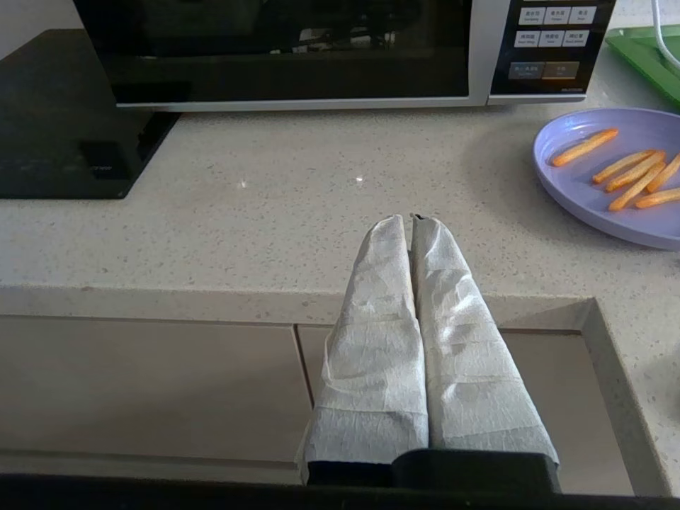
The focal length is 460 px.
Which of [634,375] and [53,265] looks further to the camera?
[53,265]

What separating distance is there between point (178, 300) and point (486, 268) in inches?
8.87

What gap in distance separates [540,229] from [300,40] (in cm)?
27.7

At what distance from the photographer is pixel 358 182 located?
392 millimetres

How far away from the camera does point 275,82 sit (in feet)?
1.505

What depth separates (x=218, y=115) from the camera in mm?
485

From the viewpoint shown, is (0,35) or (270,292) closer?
(270,292)

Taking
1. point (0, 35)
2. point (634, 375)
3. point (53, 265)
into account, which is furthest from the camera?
point (0, 35)

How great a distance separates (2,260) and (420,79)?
391mm

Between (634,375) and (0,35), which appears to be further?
(0,35)

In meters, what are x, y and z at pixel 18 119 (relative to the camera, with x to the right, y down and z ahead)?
(-0.334, -0.142, 0.492)

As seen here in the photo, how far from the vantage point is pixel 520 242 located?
336 millimetres

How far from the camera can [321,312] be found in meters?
0.336

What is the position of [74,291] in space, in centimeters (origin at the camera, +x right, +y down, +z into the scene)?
(-19.4, 2.7, 34.4)

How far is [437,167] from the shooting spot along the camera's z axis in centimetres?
40.1

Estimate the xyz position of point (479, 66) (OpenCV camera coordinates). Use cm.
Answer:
(13.6, -18.3, 43.7)

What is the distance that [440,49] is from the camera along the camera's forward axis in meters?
0.429

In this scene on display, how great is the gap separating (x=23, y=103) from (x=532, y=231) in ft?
1.783

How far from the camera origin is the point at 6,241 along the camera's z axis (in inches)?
14.67

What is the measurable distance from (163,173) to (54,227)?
96mm

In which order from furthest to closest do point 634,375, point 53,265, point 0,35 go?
point 0,35
point 53,265
point 634,375

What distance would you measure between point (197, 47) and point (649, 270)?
0.429 meters

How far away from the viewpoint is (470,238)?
344mm
